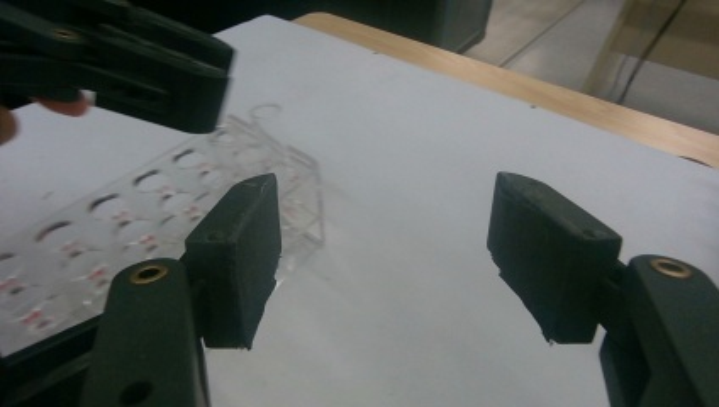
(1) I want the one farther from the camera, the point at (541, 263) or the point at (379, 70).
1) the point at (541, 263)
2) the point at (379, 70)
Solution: 2
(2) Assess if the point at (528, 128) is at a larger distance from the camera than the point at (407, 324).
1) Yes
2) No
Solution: 1
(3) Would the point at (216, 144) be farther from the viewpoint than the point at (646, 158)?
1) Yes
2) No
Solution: 2
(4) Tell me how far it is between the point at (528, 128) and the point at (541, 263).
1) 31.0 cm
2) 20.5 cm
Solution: 1
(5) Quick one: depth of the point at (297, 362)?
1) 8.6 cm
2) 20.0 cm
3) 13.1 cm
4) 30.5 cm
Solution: 2
